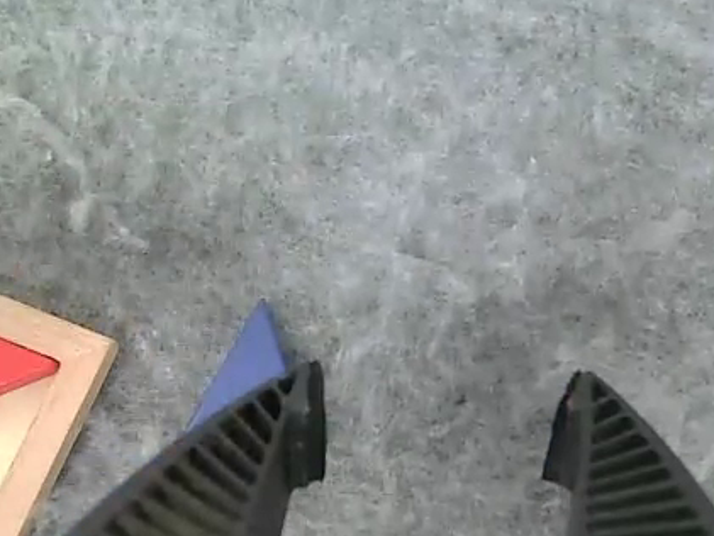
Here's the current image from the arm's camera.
Let me know the depth of the purple triangle at pixel (246, 355). (Unit: cm)
20.9
Report the depth value at the spot at (592, 207). (Unit: cm)
23.9
Let me know the depth of the spot at (250, 331). (Unit: cm)
21.2
How far away does the spot at (521, 506) sit from the point where this was shot in cm?
21.3
Which is farther from the spot the photo was taken from, the spot at (652, 477) or the spot at (357, 289)?
spot at (357, 289)
Range to the spot at (65, 351) in cm?
20.8
What's the depth of the spot at (116, 172) in this frame in cm?
22.6
